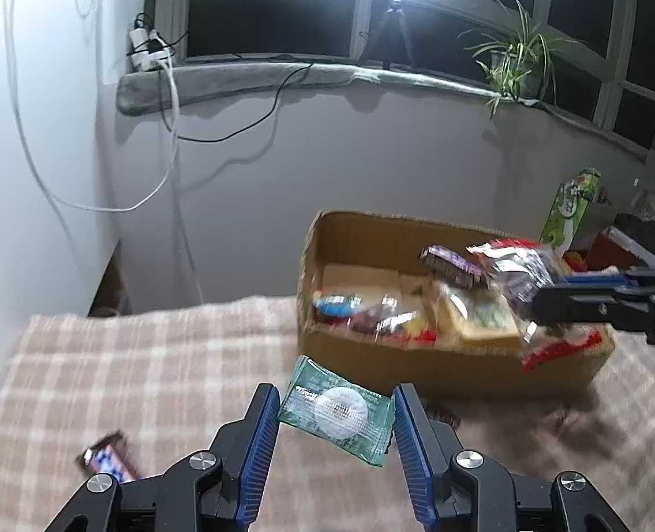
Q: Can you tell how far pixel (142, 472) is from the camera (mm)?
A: 177 mm
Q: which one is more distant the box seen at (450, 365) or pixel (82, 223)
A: Pixel (82, 223)
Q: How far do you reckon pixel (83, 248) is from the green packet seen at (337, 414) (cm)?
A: 53.8 cm
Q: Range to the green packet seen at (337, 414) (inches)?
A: 4.3 in
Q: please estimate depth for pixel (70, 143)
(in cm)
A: 40.9 cm
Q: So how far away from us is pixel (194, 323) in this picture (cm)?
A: 29.0 cm
